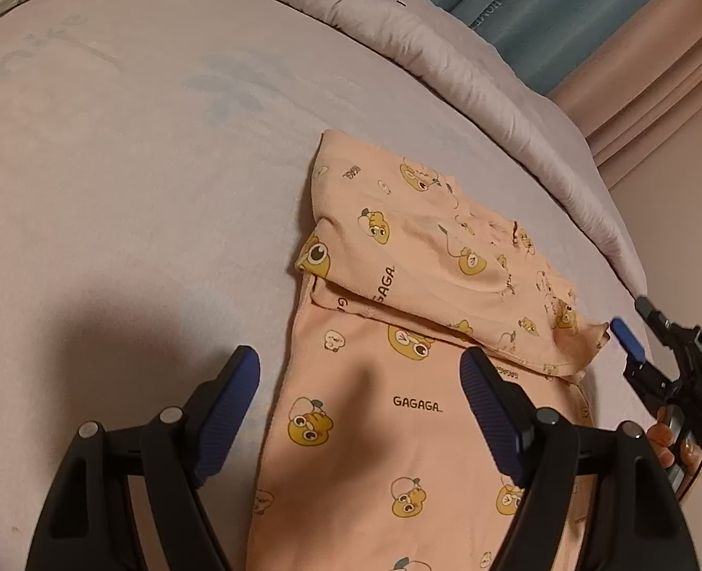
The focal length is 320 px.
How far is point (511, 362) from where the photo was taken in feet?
0.78

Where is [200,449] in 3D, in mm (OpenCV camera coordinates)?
(-38, 42, 67)

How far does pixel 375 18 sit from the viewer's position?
1.191ft

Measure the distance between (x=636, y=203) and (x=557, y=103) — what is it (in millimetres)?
647

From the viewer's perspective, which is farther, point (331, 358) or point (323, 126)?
point (323, 126)

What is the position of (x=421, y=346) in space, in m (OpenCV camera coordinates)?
(0.044, 0.038, 0.194)

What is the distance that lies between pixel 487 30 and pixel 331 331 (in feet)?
4.16

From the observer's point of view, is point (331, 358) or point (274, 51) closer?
point (331, 358)

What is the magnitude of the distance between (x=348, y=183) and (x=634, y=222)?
159.7cm

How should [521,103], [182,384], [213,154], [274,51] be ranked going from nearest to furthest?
[182,384]
[213,154]
[274,51]
[521,103]

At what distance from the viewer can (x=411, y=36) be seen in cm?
37.8

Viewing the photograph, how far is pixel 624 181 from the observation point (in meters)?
1.12

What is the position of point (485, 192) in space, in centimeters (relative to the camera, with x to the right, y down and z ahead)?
(17.1, -11.7, 36.8)

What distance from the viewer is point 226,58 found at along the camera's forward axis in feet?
0.76

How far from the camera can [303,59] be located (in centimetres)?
29.3

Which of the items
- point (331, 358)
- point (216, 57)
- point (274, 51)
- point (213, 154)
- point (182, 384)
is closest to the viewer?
point (182, 384)

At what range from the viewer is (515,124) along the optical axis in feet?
1.45

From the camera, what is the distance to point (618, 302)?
1.794 ft

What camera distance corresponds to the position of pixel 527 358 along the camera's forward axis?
237mm

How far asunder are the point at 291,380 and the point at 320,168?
143 millimetres

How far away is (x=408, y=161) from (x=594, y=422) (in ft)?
1.29

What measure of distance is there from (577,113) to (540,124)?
30.47 inches

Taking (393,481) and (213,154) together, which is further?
(213,154)
